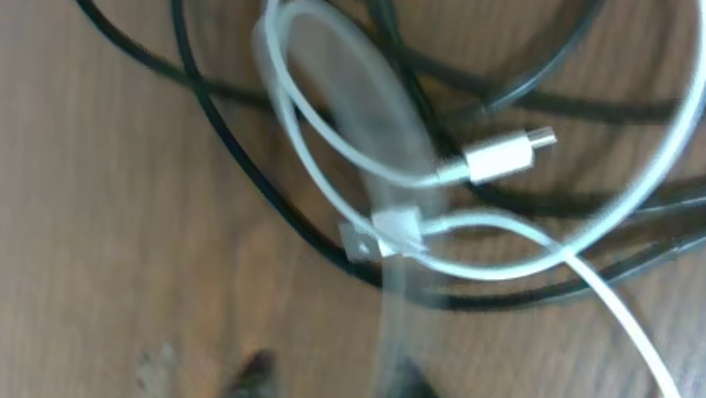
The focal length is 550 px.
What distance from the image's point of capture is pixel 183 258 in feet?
0.69

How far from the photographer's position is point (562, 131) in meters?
0.15

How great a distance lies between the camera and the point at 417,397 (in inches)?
3.22

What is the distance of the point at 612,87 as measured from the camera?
146 mm

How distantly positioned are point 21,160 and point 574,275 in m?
0.23

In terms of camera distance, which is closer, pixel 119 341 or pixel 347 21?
pixel 347 21

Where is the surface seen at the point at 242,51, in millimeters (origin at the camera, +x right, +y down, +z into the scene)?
(-38, -51, 190)

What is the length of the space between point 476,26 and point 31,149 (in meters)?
0.20

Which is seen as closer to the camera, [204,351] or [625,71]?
[625,71]

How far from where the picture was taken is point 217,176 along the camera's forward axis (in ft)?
0.65

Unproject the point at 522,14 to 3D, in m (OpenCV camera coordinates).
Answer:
(0.046, -0.050, 0.153)

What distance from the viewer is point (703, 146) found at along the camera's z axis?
0.458ft

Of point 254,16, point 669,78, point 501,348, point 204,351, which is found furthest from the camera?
point 204,351

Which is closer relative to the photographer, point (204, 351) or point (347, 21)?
point (347, 21)

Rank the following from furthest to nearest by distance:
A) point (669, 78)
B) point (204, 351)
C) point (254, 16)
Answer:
point (204, 351)
point (254, 16)
point (669, 78)

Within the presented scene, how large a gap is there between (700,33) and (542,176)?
0.05 metres

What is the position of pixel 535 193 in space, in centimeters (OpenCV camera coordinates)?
(5.0, -0.1, 15.6)

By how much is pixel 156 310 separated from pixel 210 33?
4.36 inches

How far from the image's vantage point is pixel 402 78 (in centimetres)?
16.6

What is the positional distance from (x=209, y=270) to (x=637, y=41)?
15.5 centimetres

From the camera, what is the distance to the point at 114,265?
0.735 ft

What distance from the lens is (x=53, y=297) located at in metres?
0.24

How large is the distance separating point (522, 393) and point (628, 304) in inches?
1.56
